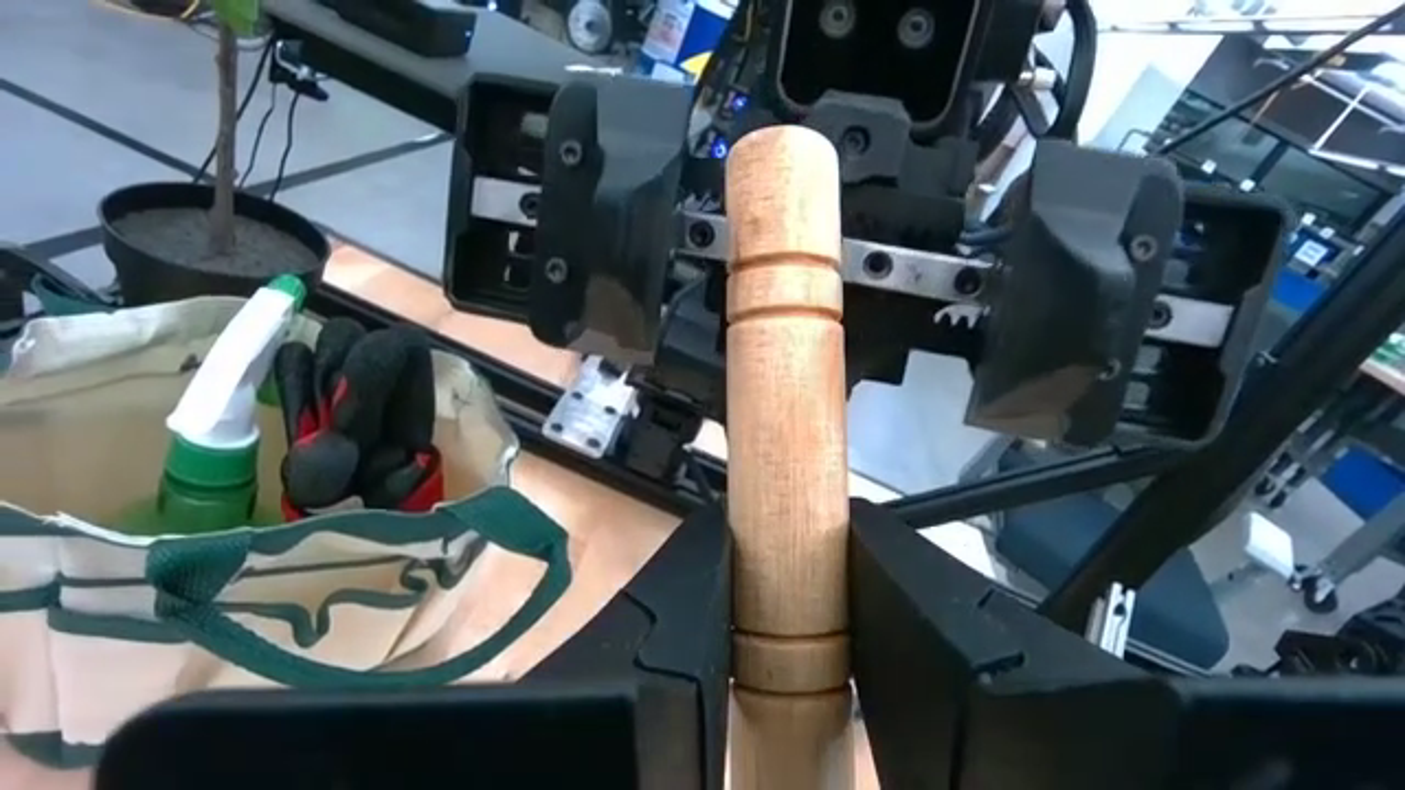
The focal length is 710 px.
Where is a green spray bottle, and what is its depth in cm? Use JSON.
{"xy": [231, 385], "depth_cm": 26.9}
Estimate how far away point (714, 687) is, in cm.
6.7
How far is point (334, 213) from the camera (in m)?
2.528
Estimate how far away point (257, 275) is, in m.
0.431
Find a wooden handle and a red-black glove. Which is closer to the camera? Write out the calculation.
Wooden handle: pixel (784, 604), depth: about 8.9 cm
Red-black glove: pixel (361, 418), depth: about 28.5 cm
Depths: 8.9 < 28.5
Closer: wooden handle
